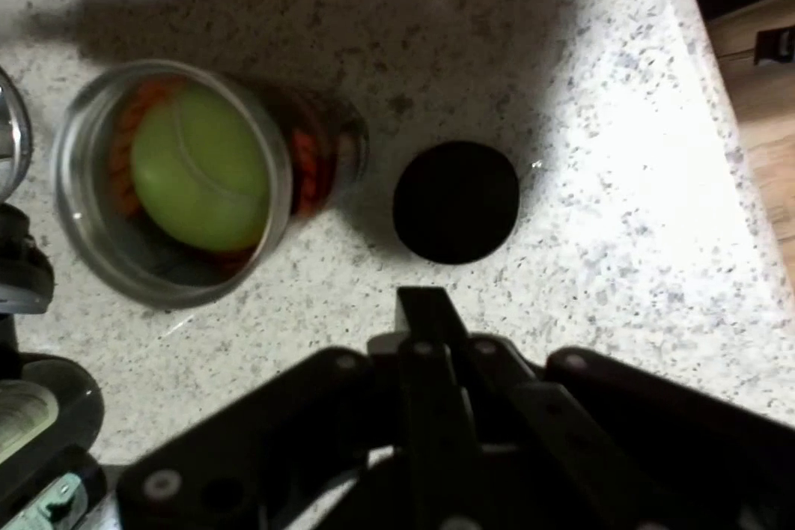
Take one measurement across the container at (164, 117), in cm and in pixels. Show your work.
True size: about 7.4 cm
Opposite edges: (177, 307), (225, 75)
Size in pixels = sqrt((225 - 177)^2 + (307 - 75)^2) = 237 px
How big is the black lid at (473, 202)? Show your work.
True size: about 7.7 cm
Opposite edges: (394, 202), (518, 202)
Size in pixels = 518 - 394 = 124 px
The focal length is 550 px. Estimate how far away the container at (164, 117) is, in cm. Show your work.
Depth = focal length * true size / size in pixels = 550 * 7.4 / 237 = 17.2 cm
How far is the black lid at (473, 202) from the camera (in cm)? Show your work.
Depth = focal length * true size / size in pixels = 550 * 7.7 / 124 = 34.2 cm
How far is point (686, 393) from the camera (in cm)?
10.9
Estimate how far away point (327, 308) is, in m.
0.397
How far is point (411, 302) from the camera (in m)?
0.153
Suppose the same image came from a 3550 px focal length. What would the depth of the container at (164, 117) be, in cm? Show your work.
Depth = focal length * true size / size in pixels = 3550 * 7.4 / 237 = 110.8 cm
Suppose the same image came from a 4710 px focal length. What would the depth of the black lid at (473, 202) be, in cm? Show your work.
Depth = focal length * true size / size in pixels = 4710 * 7.7 / 124 = 292.5 cm
